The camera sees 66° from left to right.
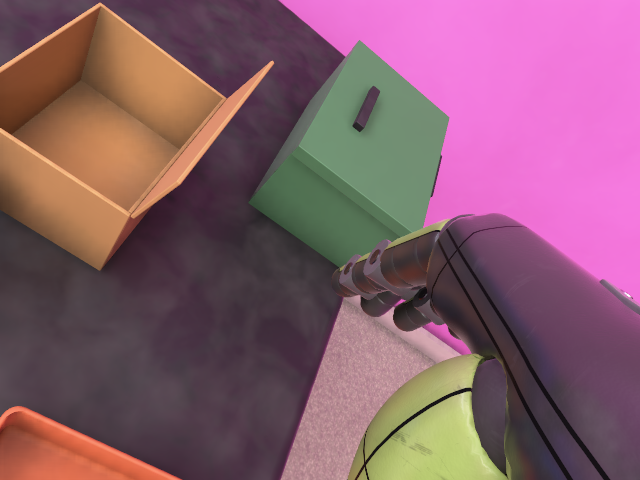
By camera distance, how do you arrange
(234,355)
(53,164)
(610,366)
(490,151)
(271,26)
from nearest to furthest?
(610,366), (53,164), (234,355), (271,26), (490,151)

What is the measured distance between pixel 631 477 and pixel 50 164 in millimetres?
329

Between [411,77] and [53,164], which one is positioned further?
[411,77]

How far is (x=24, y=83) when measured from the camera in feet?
1.164

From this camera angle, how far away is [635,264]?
1.146 m

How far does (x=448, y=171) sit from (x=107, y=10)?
86.6 centimetres

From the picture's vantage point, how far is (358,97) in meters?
0.500

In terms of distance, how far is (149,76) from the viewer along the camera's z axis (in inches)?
16.62

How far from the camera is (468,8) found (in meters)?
0.867

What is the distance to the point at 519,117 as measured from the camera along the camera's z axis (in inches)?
38.58

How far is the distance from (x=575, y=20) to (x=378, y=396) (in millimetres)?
1062

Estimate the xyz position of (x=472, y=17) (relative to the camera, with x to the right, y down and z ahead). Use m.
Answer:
(0.271, -0.395, 0.876)

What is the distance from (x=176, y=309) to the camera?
40.4cm

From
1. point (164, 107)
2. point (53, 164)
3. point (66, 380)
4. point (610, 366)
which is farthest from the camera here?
point (164, 107)

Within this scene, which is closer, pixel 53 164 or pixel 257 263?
pixel 53 164

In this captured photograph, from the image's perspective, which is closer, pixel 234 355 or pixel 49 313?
pixel 49 313

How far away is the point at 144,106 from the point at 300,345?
260mm

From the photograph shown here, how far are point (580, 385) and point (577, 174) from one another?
1088 mm

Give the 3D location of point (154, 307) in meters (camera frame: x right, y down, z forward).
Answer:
(-0.133, 0.054, 0.395)

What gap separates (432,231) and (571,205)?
107.4 centimetres

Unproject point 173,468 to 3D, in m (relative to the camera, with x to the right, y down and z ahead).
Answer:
(-0.104, 0.162, 0.350)

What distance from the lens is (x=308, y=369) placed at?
447 millimetres

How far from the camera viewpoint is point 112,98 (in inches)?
17.85
